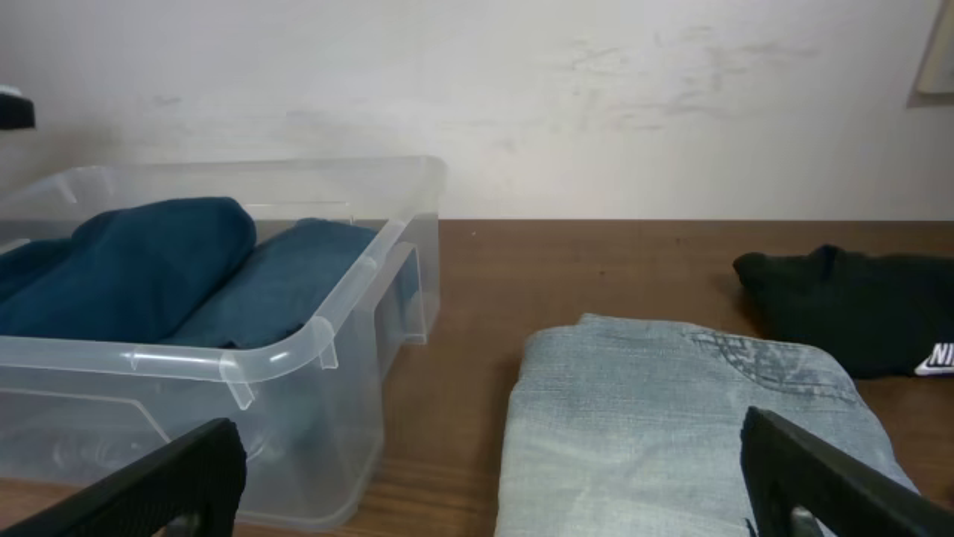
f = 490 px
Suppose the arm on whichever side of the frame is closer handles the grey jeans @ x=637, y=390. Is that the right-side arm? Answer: yes
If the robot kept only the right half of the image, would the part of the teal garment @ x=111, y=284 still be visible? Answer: no
